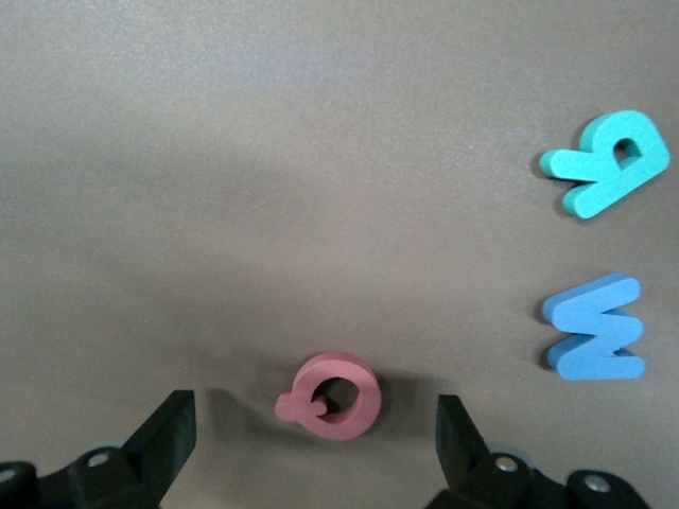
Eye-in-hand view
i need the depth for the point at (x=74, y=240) Approximately 14.2 cm.
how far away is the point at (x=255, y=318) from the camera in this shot Approximately 14.9 cm.
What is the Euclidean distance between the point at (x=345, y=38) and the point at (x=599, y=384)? Approximately 15.6 cm.
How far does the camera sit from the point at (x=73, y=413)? Approximately 15.6 cm.
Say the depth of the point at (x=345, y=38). Approximately 13.0 cm.
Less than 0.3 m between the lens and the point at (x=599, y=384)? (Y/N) Y.
